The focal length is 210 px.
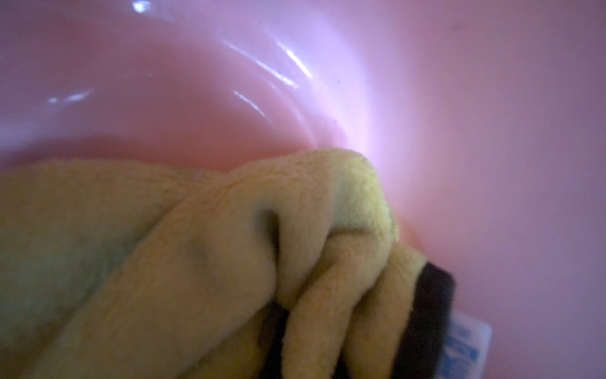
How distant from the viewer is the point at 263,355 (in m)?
0.075

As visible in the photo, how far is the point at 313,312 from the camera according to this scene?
0.219 feet

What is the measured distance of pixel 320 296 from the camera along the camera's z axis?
69 millimetres

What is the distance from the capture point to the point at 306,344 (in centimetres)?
6.2

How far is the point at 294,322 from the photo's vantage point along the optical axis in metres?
0.067

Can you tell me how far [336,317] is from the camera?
66mm

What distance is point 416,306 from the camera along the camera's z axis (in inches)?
2.73
